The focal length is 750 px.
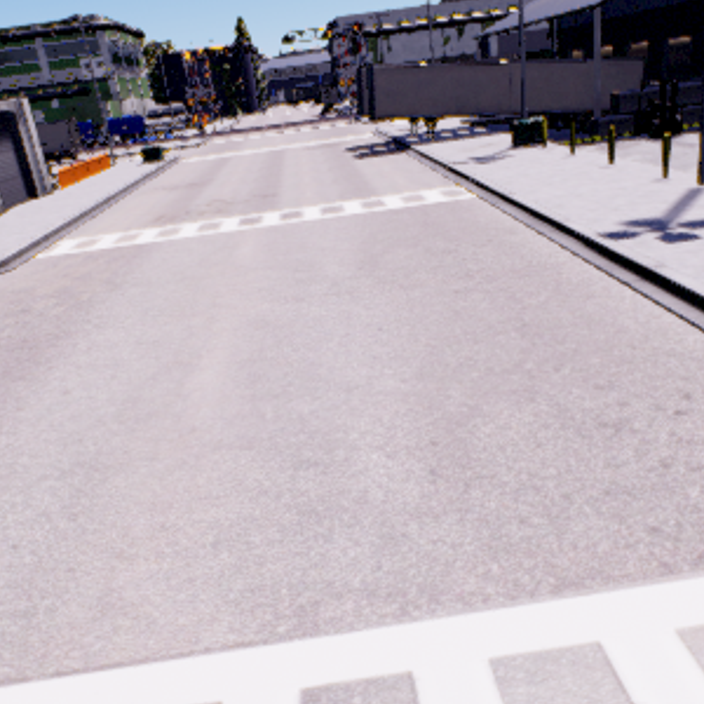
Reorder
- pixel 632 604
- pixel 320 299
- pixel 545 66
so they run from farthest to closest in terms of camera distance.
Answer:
pixel 545 66 → pixel 320 299 → pixel 632 604

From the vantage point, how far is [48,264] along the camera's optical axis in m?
23.3

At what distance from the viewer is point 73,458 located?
963cm

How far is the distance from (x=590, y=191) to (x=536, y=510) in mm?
16602

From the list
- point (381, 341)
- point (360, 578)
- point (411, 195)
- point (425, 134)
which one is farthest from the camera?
point (425, 134)

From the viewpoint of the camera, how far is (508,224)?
66.2ft

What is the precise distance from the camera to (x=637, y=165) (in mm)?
25201

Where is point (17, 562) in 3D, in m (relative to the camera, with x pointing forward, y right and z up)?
(7.46, -3.34, -2.13)

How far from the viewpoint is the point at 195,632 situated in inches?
239

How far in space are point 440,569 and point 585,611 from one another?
1.30 meters

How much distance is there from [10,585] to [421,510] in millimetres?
4011

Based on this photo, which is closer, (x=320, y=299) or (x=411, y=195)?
(x=320, y=299)

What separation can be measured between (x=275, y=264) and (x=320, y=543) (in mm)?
12840

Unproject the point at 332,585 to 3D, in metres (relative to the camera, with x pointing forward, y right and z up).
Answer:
(6.42, -0.17, -2.05)

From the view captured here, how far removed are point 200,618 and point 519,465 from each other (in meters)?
3.69

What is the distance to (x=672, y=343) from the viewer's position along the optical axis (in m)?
10.7

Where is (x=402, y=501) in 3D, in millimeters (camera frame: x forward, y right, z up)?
(7600, 526, -1548)

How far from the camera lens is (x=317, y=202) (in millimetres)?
28199

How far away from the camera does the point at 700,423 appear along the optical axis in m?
8.33

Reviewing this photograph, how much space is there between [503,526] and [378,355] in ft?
17.1

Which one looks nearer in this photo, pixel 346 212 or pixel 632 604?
pixel 632 604

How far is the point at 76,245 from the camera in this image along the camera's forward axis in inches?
1025

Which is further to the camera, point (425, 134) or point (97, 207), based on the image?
point (425, 134)
